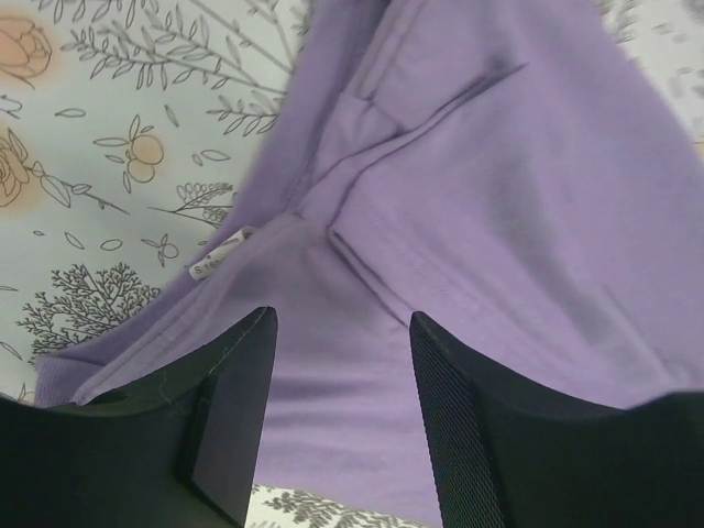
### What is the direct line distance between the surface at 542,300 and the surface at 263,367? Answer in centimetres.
Approx. 13 cm.

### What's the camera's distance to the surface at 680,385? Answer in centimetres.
Approx. 22 cm.

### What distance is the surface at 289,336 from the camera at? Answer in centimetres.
Approx. 17 cm.

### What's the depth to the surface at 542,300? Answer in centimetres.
Approx. 19 cm.

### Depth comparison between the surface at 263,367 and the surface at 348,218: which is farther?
The surface at 348,218.

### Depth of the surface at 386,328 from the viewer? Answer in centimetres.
Approx. 18 cm.

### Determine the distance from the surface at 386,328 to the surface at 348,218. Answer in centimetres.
Approx. 5 cm.

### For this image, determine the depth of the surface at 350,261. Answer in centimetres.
Approx. 16 cm.

